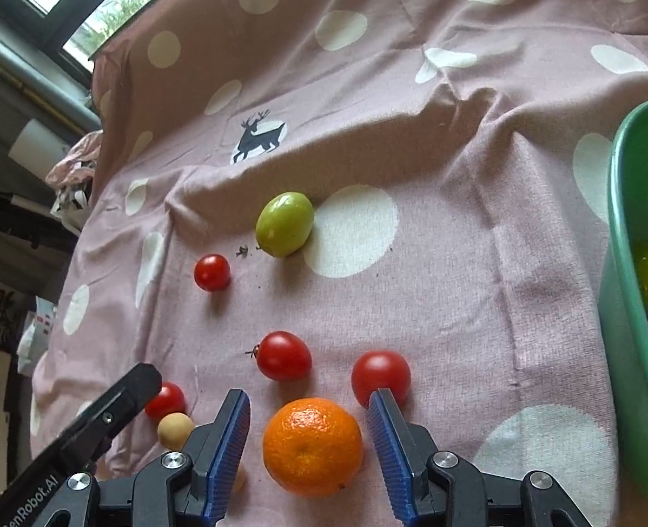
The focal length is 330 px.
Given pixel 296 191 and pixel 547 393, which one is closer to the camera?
pixel 547 393

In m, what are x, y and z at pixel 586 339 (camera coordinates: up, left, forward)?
(-0.024, -0.098, 0.094)

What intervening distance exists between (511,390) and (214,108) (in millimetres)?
470

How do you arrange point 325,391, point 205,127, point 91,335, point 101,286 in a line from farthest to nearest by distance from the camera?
point 205,127, point 101,286, point 91,335, point 325,391

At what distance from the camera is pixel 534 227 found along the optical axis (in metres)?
0.131

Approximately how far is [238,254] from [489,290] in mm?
178

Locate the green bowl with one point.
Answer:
[638,372]

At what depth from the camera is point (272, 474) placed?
0.116m

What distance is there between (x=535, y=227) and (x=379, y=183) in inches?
4.40

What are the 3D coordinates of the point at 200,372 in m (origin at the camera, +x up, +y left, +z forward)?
(-0.073, 0.085, 0.209)

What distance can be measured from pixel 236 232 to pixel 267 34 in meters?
0.330

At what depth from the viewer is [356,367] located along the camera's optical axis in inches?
5.56

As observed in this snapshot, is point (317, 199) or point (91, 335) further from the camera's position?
point (91, 335)

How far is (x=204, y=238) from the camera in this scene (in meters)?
0.266

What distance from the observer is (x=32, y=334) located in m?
0.668

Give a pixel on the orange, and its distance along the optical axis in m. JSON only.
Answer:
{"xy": [312, 446], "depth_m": 0.112}

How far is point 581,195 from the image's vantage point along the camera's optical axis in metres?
0.144

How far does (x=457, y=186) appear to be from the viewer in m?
0.182

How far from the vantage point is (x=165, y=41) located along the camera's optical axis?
0.417m
